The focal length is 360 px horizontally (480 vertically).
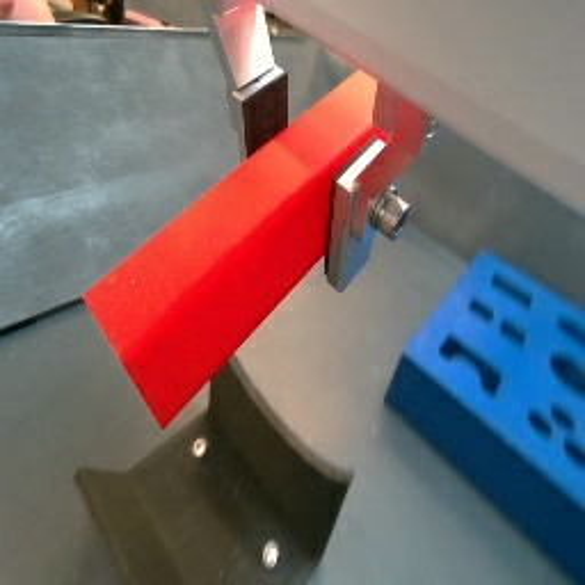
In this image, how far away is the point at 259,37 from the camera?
0.462 ft

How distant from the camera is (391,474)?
11.34 inches

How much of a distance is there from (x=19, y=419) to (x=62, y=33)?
293mm

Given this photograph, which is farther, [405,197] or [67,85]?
[405,197]

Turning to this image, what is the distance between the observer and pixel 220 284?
10.8 cm

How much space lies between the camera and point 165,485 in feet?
0.795

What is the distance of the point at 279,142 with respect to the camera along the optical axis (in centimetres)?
13.4

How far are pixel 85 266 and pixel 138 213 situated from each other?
69 mm

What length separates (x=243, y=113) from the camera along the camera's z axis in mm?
142

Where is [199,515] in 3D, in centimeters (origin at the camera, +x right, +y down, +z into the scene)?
(-5.7, 11.1, 23.4)

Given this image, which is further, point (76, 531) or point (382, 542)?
point (382, 542)

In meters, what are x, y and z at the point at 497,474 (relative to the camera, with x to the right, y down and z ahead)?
(0.165, 0.107, 0.276)

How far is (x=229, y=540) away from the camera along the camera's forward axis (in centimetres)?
22.8

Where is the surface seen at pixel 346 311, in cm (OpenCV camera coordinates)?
(6.9, 1.7, 40.9)

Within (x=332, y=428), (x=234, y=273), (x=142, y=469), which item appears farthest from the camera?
(x=332, y=428)

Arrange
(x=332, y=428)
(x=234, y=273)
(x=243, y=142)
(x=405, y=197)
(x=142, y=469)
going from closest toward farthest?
(x=234, y=273), (x=243, y=142), (x=142, y=469), (x=332, y=428), (x=405, y=197)

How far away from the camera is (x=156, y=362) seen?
10.1 cm

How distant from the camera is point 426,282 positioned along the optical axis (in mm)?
480

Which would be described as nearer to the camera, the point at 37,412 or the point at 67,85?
the point at 37,412

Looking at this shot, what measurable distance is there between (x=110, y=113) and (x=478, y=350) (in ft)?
1.356

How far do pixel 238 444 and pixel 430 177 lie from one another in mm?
441

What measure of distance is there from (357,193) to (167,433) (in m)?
0.220

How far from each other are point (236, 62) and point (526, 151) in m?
0.109
